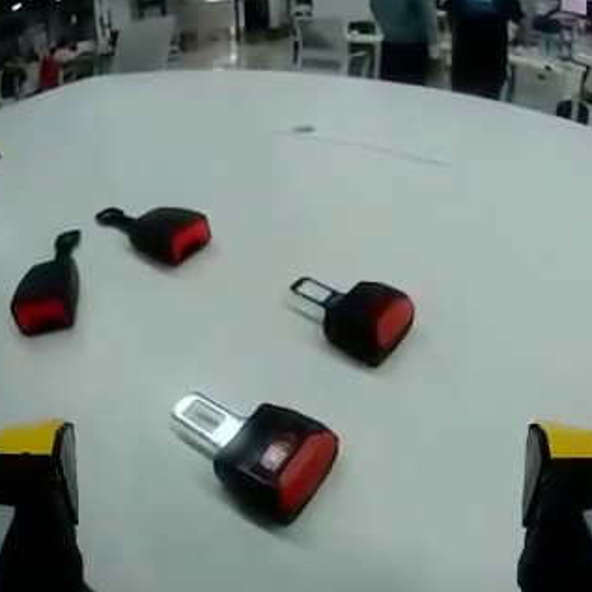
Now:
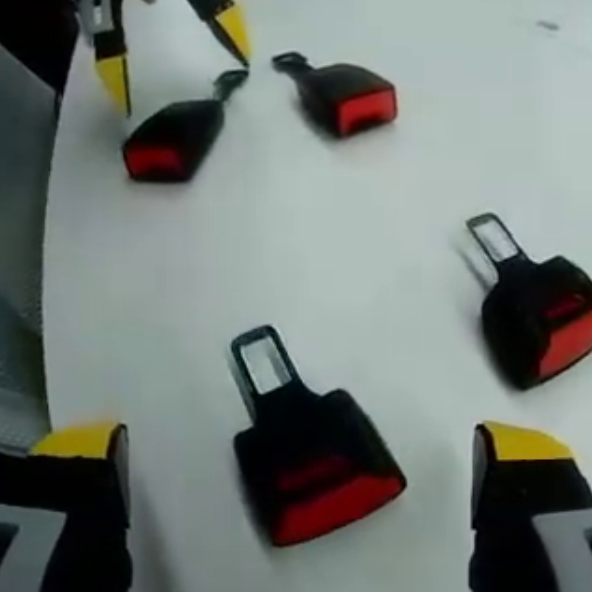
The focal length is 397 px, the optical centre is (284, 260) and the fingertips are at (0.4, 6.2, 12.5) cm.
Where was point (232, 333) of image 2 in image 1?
[166, 411]
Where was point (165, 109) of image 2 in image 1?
[29, 272]
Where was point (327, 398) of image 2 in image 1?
[260, 410]
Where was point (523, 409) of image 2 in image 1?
[383, 375]
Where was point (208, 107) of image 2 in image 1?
[62, 264]
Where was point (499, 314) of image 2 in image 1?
[336, 328]
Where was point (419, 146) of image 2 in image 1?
[236, 254]
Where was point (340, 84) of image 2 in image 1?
[166, 224]
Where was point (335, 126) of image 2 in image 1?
[170, 256]
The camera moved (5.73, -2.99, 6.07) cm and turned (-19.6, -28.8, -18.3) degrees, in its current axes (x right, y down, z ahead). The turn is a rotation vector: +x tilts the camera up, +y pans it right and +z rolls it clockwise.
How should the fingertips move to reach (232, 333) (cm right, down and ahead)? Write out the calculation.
Match in image 1: (166, 411)
Lens distortion: too large to triangulate
Depth by eye: about 18.1 cm
Right of the camera = (x - centre x) * depth / focal length = (232 - 284) * 18.1 / 397 = -2.4 cm
Down from the camera = (y - centre y) * depth / focal length = (333 - 260) * 18.1 / 397 = 3.3 cm
From the fingertips = (right, down, depth) - fingertips = (-2.4, 3.3, 18.1) - (0.4, 6.2, 12.5) = (-2.8, -2.9, 5.6) cm
If I closed now, would that point be between the fingertips? no
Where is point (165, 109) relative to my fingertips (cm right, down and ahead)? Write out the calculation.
Match in image 1: (29, 272)
Lens distortion: too large to triangulate
Depth by eye: about 27.9 cm
Right of the camera: about -9.1 cm
Down from the camera: about -11.6 cm
From the fingertips = (right, down, depth) - fingertips = (-9.1, -11.6, 27.9) - (0.4, 6.2, 12.5) = (-9.5, -17.8, 15.4) cm
If I closed now, would that point be between the fingertips? no
